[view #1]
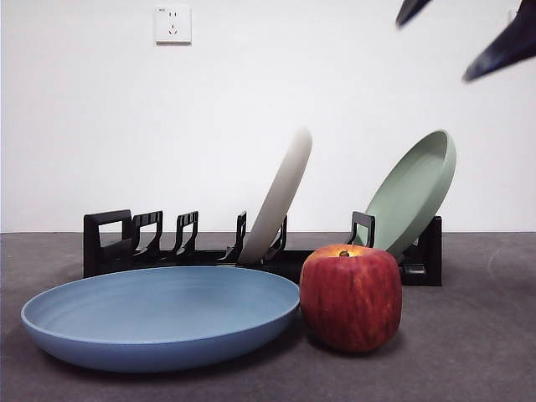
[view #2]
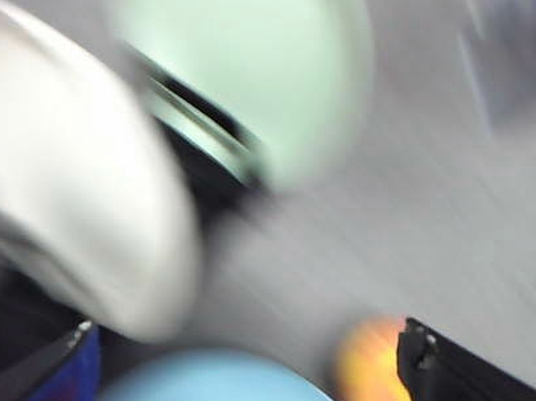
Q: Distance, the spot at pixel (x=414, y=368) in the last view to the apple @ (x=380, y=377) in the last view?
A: about 23.9 cm
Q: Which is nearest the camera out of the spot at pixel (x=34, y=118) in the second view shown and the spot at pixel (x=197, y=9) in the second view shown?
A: the spot at pixel (x=34, y=118) in the second view shown
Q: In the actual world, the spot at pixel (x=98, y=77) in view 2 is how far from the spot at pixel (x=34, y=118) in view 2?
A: about 10.6 cm
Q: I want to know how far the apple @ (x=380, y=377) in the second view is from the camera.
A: about 34.9 cm
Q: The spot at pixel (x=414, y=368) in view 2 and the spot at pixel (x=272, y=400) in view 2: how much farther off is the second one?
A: about 26.7 cm
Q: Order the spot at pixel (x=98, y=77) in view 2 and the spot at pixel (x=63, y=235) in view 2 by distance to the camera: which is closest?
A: the spot at pixel (x=98, y=77) in view 2
